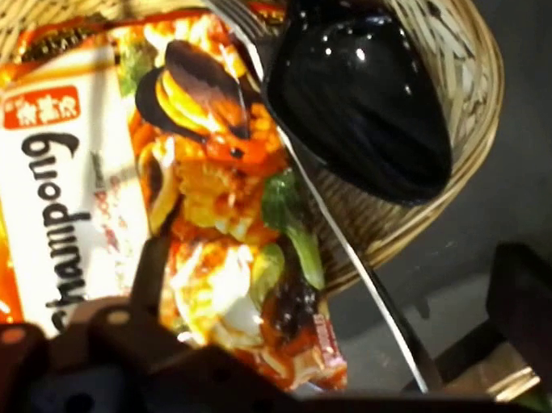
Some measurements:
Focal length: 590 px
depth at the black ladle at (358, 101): 18.6 centimeters
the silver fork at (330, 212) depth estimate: 22.7 centimeters
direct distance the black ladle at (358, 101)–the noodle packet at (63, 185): 11.2 centimeters
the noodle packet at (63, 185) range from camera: 21.6 centimeters
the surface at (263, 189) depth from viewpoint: 21.3 centimeters
